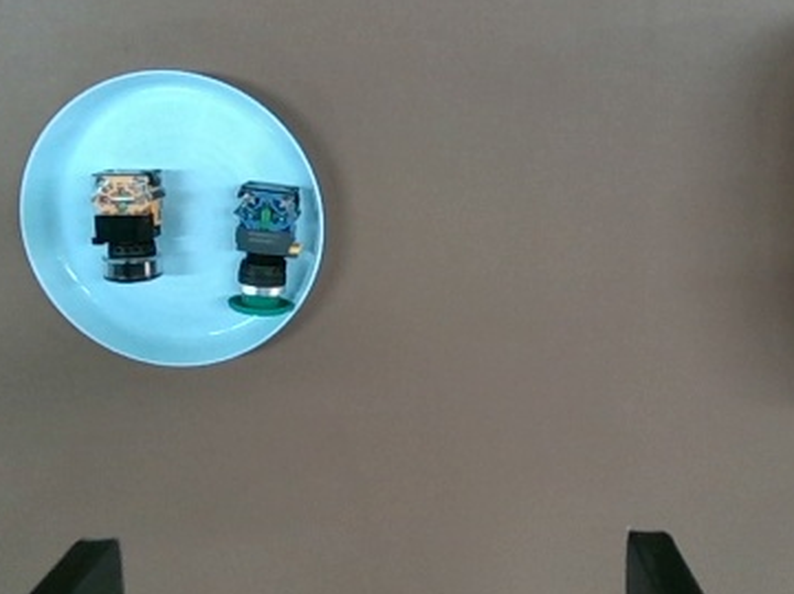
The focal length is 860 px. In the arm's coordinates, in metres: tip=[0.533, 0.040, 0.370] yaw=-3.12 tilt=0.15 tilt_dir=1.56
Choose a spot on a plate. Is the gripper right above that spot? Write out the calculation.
Plate: at (188, 320)
Spot straight below the gripper: (418, 186)
Offset right in the image: about -0.150 m
Offset up in the image: about -0.083 m
Image right, in the arm's axes = (cos(yaw), sin(yaw)) = (cos(-3.12), sin(-3.12)) = (-1.000, -0.022)
Image up, in the arm's axes = (-sin(yaw), cos(yaw)) = (0.022, -1.000)
Move = offset right * image right + offset up * image up = -0.150 * (-1.000, -0.022) + (-0.083) * (0.022, -1.000) = (0.148, 0.086) m
New position = tip + move = (0.533, 0.040) + (0.148, 0.086) = (0.681, 0.126) m
Distance to move = sqrt(0.148^2 + 0.086^2) = 0.171 m
Lined up (within 0.02 m)? 0.171 >= 0.02, so no
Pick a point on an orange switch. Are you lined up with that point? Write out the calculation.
Orange switch: at (126, 223)
Spot straight below the gripper: (418, 186)
Offset right in the image: about -0.172 m
Offset up in the image: about -0.011 m
Image right, in the arm's axes = (cos(yaw), sin(yaw)) = (cos(-3.12), sin(-3.12)) = (-1.000, -0.022)
Image up, in the arm's axes = (-sin(yaw), cos(yaw)) = (0.022, -1.000)
Move = offset right * image right + offset up * image up = -0.172 * (-1.000, -0.022) + (-0.011) * (0.022, -1.000) = (0.172, 0.015) m
New position = tip + move = (0.533, 0.040) + (0.172, 0.015) = (0.705, 0.055) m
Distance to move = sqrt(0.172^2 + 0.015^2) = 0.173 m
Lined up (within 0.02 m)? 0.173 >= 0.02, so no
